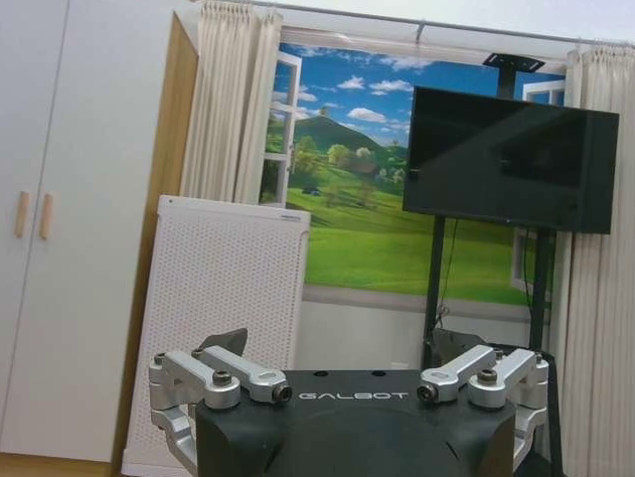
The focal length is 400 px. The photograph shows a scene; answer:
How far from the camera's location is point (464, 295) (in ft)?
6.341

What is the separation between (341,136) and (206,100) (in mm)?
659

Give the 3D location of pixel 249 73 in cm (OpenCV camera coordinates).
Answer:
(-32.6, -78.3, 189.2)

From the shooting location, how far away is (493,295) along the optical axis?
1934 mm

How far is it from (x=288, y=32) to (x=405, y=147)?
82.0 centimetres

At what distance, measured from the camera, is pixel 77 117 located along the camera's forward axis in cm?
146.0

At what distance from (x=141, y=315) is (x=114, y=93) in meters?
0.831

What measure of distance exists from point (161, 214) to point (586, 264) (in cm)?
185.5

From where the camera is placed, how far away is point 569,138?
1738 millimetres

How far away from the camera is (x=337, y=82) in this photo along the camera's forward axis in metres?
1.995

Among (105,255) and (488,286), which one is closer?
(105,255)

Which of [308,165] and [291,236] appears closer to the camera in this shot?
[291,236]

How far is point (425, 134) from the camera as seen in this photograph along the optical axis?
1709mm

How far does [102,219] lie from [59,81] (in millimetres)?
543

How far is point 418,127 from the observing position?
1.708 metres

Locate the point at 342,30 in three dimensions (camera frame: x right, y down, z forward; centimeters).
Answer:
(12.6, -104.3, 199.3)

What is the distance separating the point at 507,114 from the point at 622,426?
4.921ft

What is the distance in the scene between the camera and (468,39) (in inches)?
77.57

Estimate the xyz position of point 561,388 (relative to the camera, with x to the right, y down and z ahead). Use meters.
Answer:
(1.115, 0.690, 1.778)

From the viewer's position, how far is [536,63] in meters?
1.823

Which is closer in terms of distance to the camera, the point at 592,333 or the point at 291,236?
the point at 291,236
